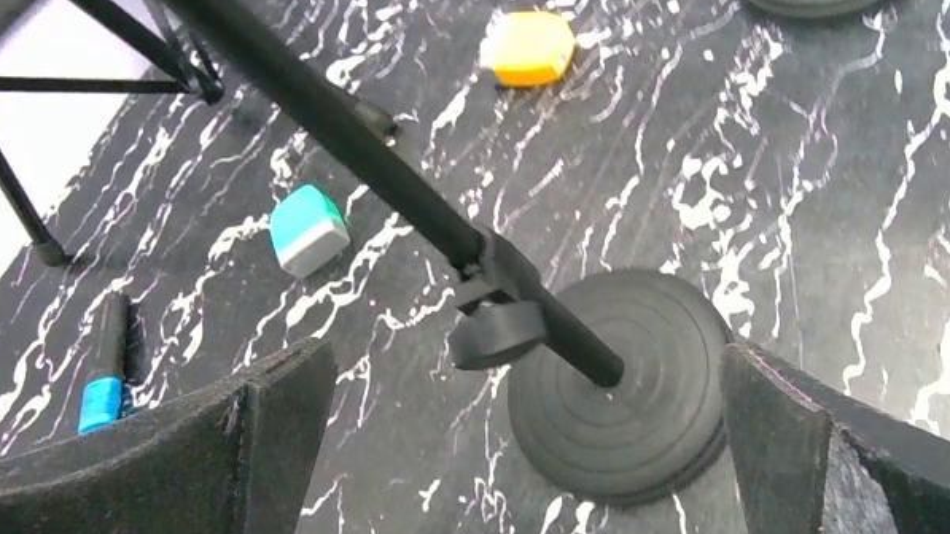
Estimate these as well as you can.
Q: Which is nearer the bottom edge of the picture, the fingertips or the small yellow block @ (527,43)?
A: the fingertips
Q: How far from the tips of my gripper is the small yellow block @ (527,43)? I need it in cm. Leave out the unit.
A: 31.8
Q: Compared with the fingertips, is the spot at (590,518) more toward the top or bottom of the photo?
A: bottom
